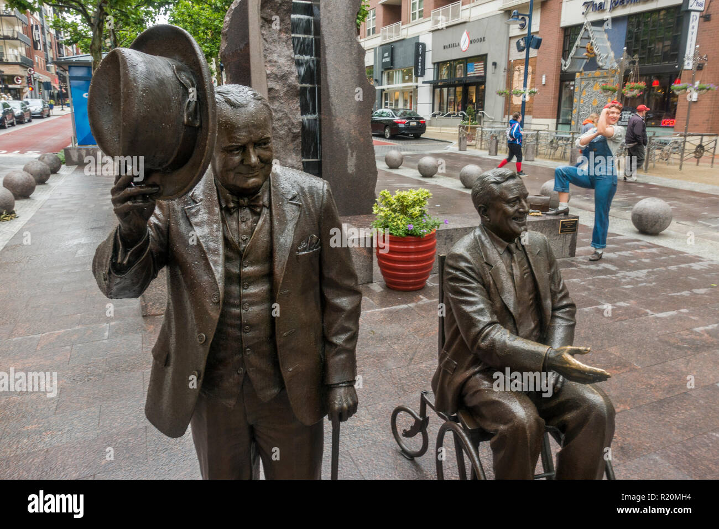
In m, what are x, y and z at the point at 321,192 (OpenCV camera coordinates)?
(-0.17, -0.32, 2.43)

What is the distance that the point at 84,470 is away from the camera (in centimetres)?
365

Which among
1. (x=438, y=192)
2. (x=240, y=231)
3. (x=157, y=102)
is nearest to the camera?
(x=157, y=102)

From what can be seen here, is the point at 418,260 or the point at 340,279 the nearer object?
the point at 340,279

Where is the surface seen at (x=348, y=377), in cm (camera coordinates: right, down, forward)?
(-5, 50, 246)

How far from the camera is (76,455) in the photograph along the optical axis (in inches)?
150

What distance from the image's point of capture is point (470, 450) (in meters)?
2.77

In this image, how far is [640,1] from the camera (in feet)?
81.7

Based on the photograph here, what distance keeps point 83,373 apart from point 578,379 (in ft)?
14.1

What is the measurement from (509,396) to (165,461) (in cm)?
237

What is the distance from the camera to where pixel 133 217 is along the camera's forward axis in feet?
6.13

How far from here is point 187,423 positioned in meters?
2.33

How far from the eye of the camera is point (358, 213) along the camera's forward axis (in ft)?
32.5

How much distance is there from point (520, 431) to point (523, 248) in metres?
1.00

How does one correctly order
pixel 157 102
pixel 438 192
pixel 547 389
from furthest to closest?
pixel 438 192 > pixel 547 389 > pixel 157 102

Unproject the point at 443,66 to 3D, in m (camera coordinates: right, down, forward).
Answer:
(6.21, -14.64, 40.75)

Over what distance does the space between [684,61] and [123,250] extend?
1025 inches

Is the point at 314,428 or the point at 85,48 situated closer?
the point at 314,428

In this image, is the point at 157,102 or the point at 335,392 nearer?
the point at 157,102

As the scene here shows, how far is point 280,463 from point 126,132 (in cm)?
158

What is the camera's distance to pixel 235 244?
7.36 ft

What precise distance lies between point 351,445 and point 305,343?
1838 millimetres

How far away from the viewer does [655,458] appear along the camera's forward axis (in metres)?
3.77
